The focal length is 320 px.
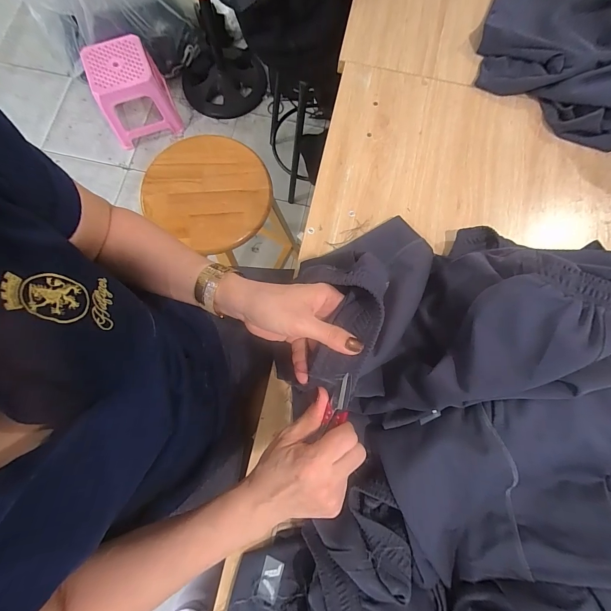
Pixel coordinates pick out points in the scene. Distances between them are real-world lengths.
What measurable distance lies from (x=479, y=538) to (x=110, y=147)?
169.3cm

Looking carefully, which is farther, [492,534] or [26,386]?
[492,534]

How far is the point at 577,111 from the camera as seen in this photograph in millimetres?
546

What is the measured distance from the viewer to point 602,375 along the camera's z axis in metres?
0.317

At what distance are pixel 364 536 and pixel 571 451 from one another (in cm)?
23.2

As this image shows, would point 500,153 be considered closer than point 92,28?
Yes

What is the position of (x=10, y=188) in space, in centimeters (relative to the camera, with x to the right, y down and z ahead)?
(-17.2, -6.8, 18.9)

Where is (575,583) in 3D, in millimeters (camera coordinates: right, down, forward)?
(254, 261, 303)

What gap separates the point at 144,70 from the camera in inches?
46.25

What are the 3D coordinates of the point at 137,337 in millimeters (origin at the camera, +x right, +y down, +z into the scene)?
(-130, 24, 251)

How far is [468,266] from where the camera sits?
439mm

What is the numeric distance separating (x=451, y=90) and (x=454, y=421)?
22.95 inches

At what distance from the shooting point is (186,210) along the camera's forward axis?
2.290 ft

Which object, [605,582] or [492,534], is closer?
[605,582]

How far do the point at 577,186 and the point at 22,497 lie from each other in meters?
0.790

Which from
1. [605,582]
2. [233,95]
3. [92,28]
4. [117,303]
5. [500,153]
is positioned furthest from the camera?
[233,95]

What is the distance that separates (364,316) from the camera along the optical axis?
0.956 ft

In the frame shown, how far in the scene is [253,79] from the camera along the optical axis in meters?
1.446

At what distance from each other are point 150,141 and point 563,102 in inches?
55.13

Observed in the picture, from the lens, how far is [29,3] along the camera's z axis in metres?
1.121

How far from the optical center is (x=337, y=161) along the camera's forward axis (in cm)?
54.7

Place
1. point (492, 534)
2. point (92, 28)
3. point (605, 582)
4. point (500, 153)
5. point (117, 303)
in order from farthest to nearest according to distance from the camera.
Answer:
1. point (92, 28)
2. point (500, 153)
3. point (492, 534)
4. point (605, 582)
5. point (117, 303)

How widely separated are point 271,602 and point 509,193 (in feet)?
2.284
